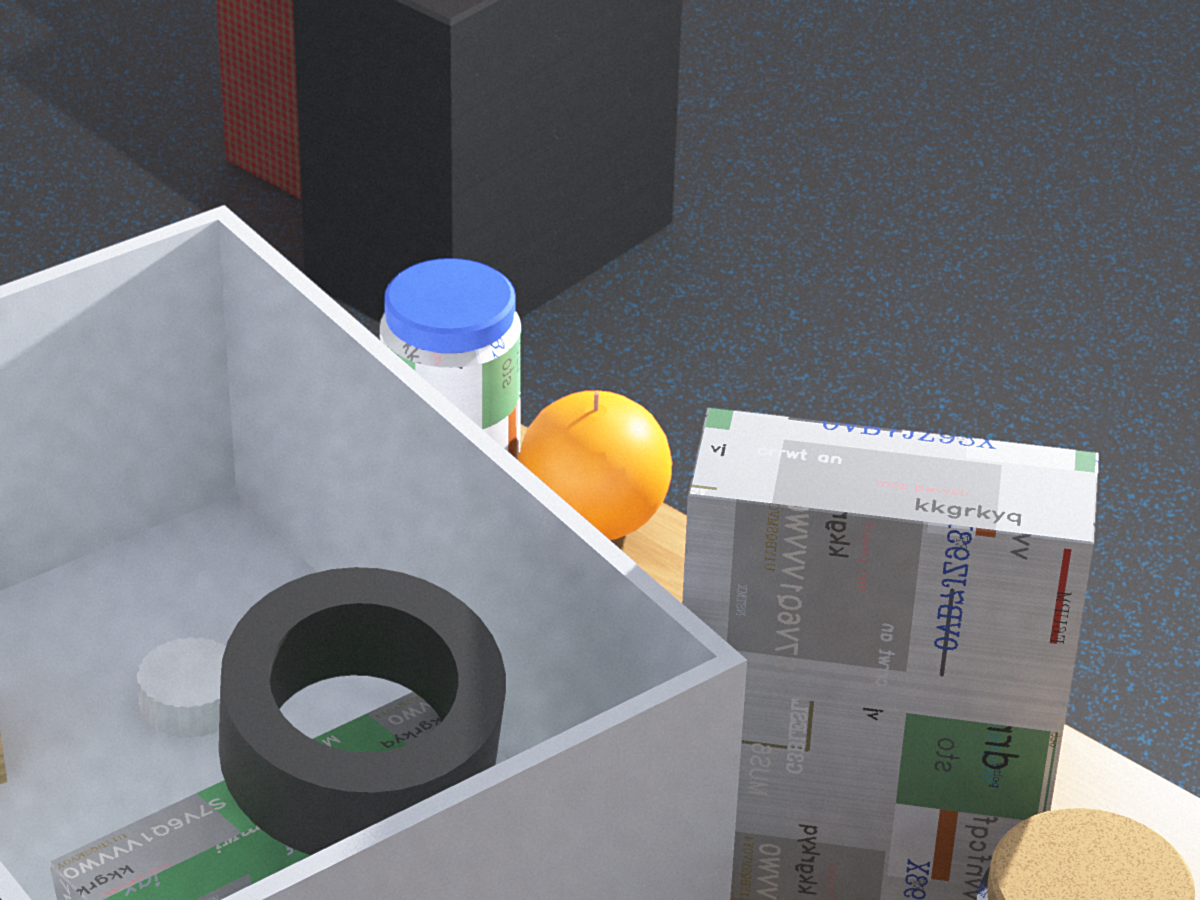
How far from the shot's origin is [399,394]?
133.0 centimetres

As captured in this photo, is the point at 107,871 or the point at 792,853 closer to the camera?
the point at 107,871

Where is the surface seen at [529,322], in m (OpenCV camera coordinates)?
(-0.068, -0.122, 2.860)

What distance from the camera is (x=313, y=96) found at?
108.58 inches

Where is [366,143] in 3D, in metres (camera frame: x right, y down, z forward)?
(-0.214, -0.281, 2.737)

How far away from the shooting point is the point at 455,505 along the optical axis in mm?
1324

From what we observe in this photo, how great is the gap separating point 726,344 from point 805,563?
1656mm

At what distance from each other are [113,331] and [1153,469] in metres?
1.478

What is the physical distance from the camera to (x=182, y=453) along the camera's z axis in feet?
4.877

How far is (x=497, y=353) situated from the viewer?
4.761 ft

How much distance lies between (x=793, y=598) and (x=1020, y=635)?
9.2cm

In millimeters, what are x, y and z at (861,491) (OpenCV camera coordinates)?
(104, 16, 1182)

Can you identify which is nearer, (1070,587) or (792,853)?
(1070,587)

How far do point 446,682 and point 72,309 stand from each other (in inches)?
11.71

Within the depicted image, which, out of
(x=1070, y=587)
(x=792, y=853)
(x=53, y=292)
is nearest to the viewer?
(x=1070, y=587)

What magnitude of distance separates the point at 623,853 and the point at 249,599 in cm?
33.0

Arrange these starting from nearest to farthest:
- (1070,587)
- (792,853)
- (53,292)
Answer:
(1070,587) → (792,853) → (53,292)

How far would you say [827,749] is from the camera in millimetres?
1248

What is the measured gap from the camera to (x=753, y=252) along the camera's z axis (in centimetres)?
296.4

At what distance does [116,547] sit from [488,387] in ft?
0.673

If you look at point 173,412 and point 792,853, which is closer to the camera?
point 792,853

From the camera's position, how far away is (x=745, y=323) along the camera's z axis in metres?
2.866

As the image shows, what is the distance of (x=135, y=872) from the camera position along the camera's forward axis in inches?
46.42
